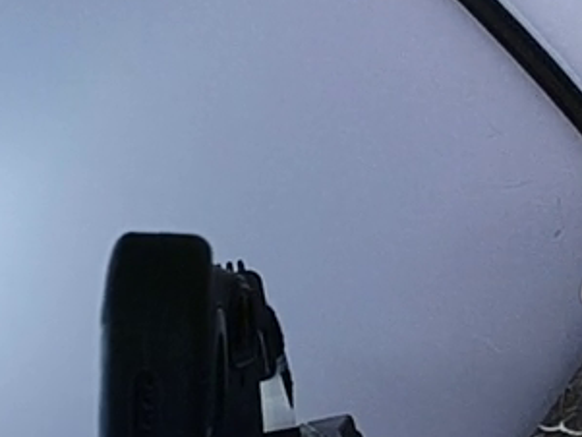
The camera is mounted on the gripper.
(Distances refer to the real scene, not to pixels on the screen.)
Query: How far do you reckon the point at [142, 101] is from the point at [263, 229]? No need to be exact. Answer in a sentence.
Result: The direct distance between the point at [142, 101] and the point at [263, 229] works out to 201 mm.
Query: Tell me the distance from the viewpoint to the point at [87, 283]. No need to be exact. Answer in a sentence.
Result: The range from the camera to the point at [87, 283] is 699 mm.
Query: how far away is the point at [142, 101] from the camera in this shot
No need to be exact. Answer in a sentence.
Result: The point at [142, 101] has a depth from the camera of 733 mm.
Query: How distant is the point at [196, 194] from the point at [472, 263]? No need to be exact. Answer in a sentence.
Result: As the crow flies, the point at [472, 263] to the point at [196, 194] is 357 mm.
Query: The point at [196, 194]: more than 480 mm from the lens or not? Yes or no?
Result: yes
